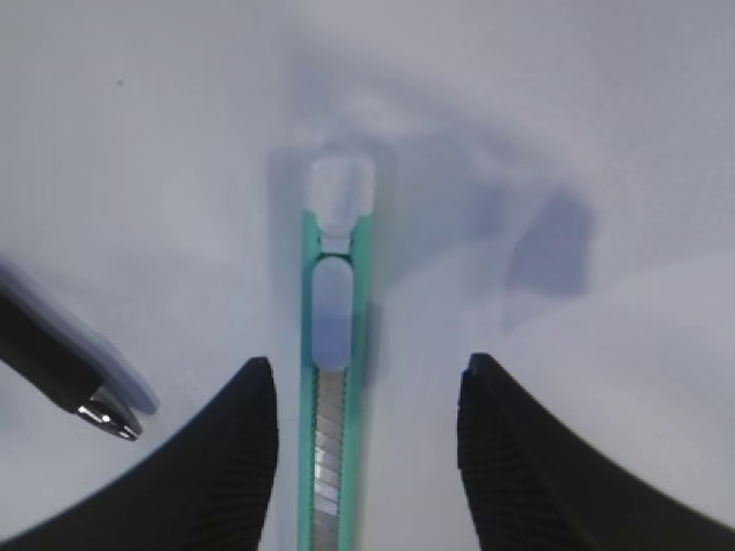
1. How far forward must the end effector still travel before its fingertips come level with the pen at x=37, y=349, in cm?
1.9 centimeters
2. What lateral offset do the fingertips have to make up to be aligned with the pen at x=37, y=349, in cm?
left by 8.0 centimeters
